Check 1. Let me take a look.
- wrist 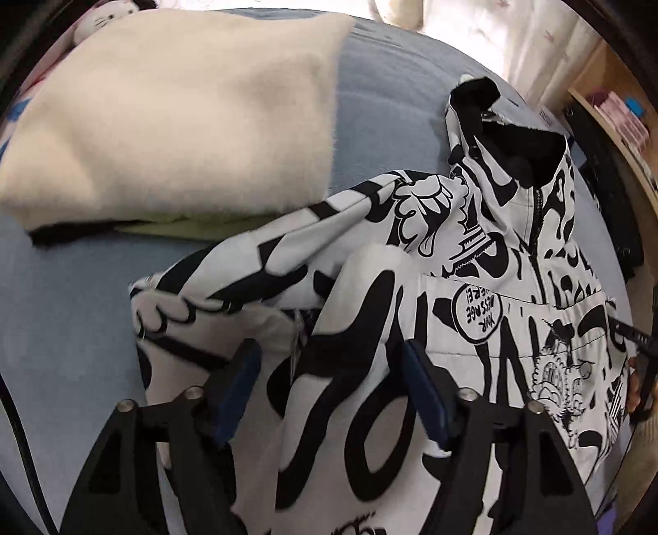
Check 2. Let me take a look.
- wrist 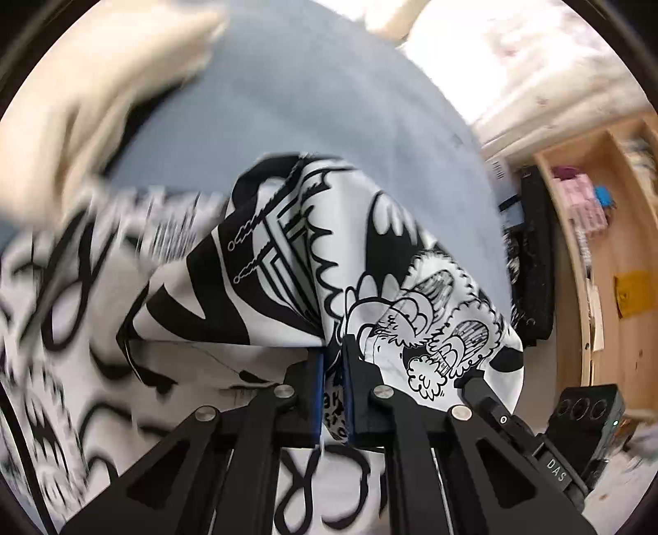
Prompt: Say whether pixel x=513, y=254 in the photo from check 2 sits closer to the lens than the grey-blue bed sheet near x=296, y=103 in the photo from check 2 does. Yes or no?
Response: no

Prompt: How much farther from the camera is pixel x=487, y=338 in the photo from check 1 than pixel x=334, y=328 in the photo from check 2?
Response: 3.0 cm

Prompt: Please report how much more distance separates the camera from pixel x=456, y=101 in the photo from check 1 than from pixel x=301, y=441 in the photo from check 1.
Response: 11.4 cm

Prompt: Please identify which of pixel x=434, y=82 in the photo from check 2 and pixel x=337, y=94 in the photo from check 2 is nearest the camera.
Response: pixel x=337, y=94 in the photo from check 2

